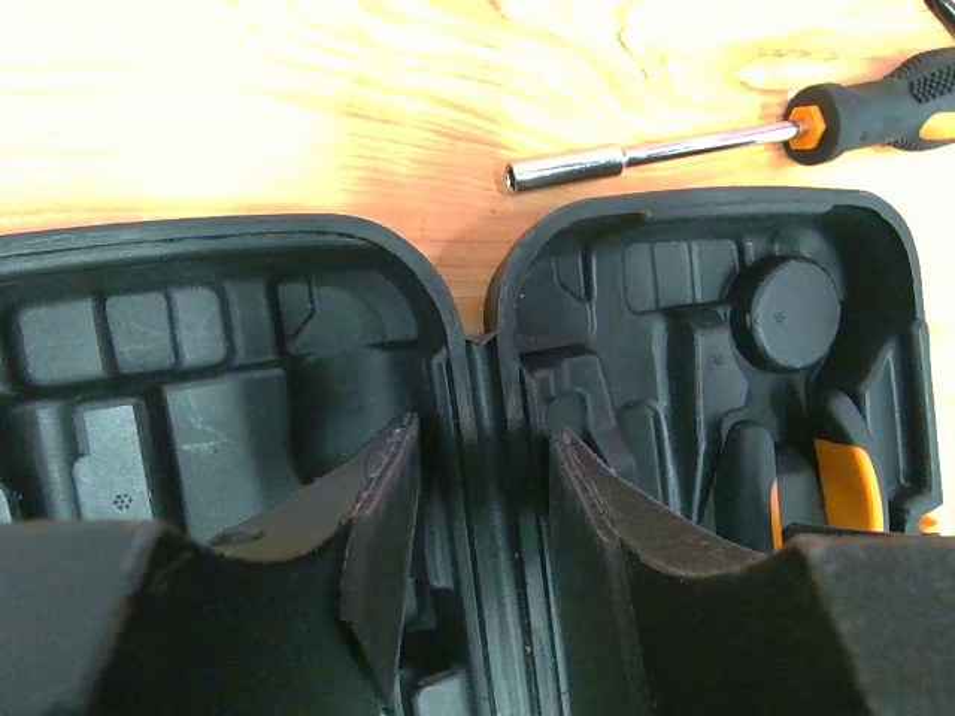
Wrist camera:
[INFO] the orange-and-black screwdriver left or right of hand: right
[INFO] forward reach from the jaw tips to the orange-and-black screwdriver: 106mm
